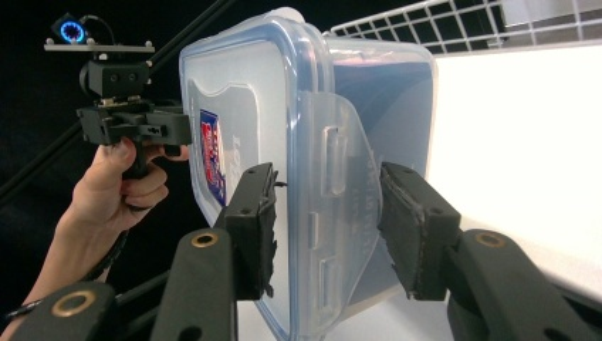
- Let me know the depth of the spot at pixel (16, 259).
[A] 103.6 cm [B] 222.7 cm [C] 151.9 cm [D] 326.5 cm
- [A]
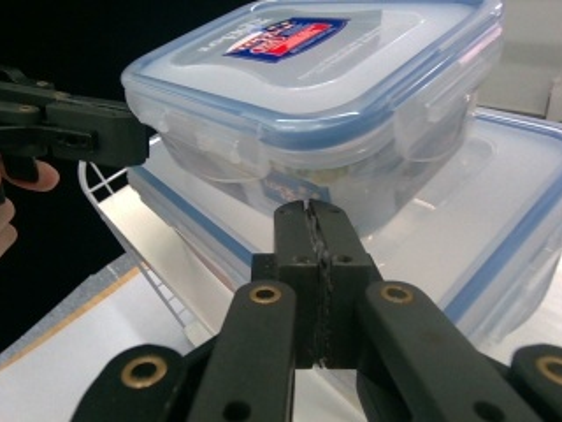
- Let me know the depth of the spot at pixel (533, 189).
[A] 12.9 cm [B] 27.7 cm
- [A]
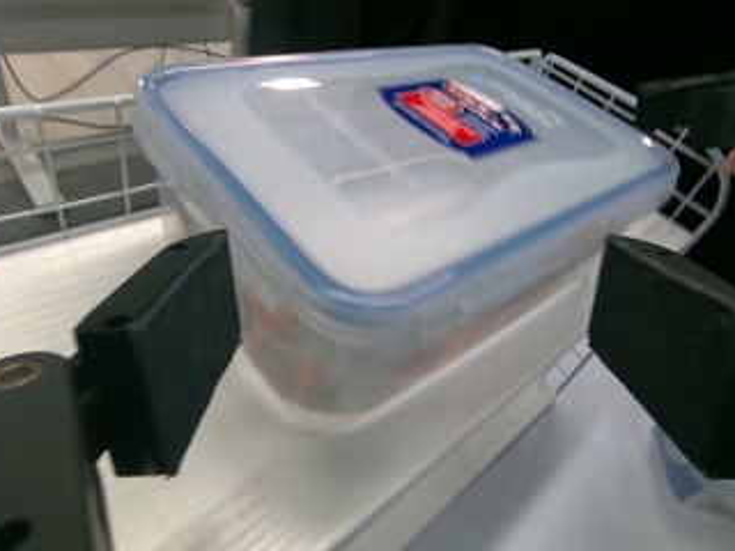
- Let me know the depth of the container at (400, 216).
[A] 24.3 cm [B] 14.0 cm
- [B]
